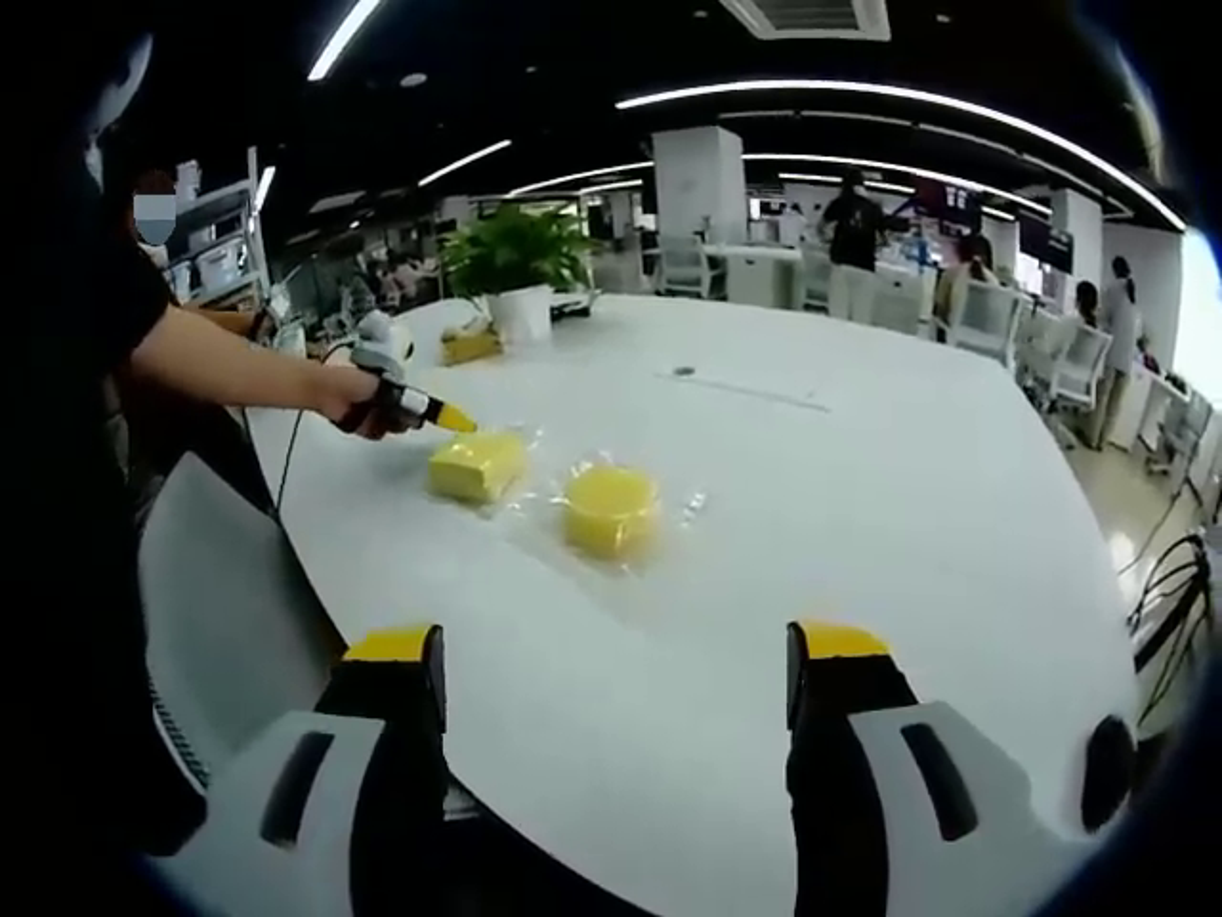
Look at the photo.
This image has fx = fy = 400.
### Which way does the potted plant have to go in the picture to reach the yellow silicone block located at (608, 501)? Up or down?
Down.

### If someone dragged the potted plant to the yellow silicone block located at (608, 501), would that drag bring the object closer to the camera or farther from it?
Closer.

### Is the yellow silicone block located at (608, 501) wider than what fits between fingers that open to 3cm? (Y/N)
Y.

